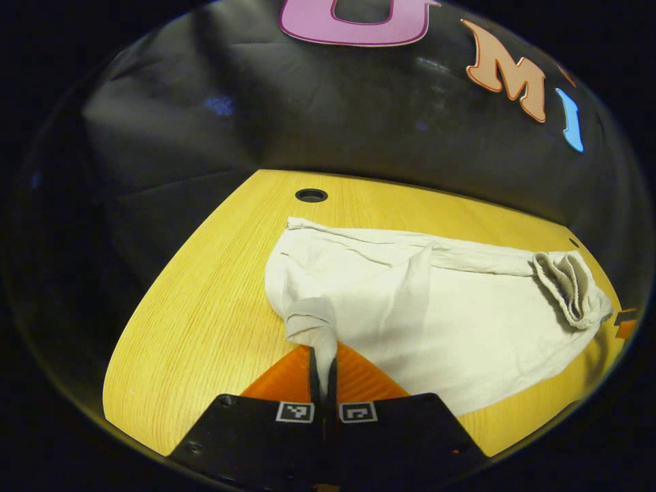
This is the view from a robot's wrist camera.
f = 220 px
The trousers located at 436,321 and the table located at 197,328 are 21cm apart.
In this image, the depth of the table located at 197,328 is roughly 15cm.
Pixel 393,374 has a depth from the camera of 13cm.
Comparing pixel 447,275 with pixel 365,303, the nearer to the camera is pixel 365,303.
Of the pair the trousers located at 436,321 and pixel 475,249, the one farther out is pixel 475,249.
The range from the camera to pixel 159,266 is 47cm.
Pixel 192,251 and pixel 251,162 differ in depth, and the closer of them is pixel 192,251.
